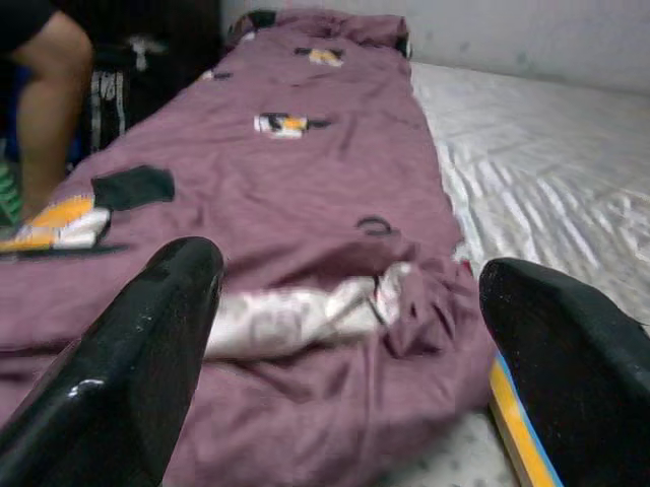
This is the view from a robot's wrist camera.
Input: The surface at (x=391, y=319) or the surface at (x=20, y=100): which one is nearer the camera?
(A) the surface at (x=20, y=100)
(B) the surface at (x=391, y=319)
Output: B
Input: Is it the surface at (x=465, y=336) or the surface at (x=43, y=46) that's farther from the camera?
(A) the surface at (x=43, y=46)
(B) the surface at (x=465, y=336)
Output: A
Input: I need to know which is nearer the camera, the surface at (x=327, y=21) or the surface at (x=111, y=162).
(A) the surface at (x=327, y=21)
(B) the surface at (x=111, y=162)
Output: B
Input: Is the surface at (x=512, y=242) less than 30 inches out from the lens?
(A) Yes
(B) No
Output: A
